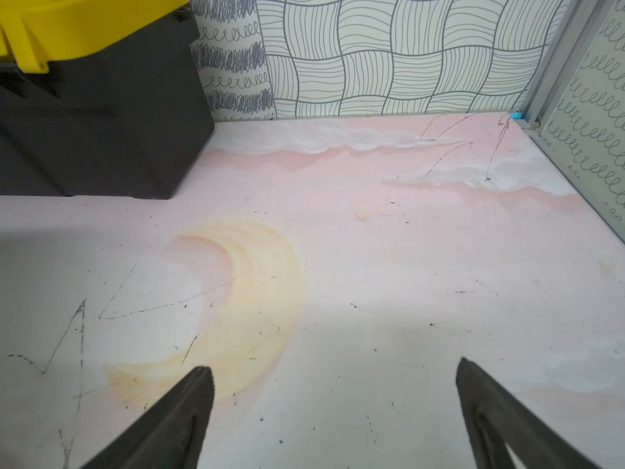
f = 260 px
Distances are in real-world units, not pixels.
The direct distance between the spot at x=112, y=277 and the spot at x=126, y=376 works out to 87 mm.
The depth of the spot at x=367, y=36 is 333 mm.
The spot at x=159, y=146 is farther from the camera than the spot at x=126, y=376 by 80 mm.
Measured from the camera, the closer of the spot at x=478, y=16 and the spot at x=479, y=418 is the spot at x=479, y=418.
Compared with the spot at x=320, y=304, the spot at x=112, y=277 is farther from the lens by 34 mm.
